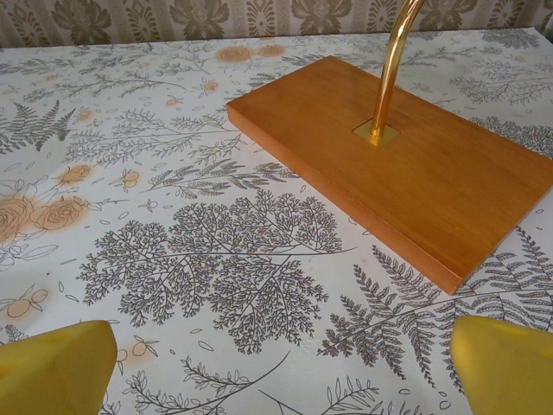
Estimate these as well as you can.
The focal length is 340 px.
Which one's nearer, the spot at [4, 201] or the spot at [267, 346]? Use a full sentence.
Checking the spot at [4, 201] against the spot at [267, 346], the one with less depth is the spot at [267, 346].
What is the Euclidean distance between the spot at [248, 67] and the spot at [219, 252]? Use a full sentence.
Taking depth into account, the spot at [248, 67] and the spot at [219, 252] are 8.9 inches apart.
Checking: how far is the spot at [190, 118] from my camera right now? Use a full sentence.
The spot at [190, 118] has a depth from the camera of 11.6 inches.
What's the length of the vector from the spot at [190, 118] to the spot at [267, 346]? Use a full sentence.
The straight-line distance between the spot at [190, 118] and the spot at [267, 346] is 8.1 inches.
For my depth test, please say which of the spot at [248, 67] and the spot at [202, 222] is the farther object. Use a full sentence.
Between the spot at [248, 67] and the spot at [202, 222], the one lying at greater depth is the spot at [248, 67].
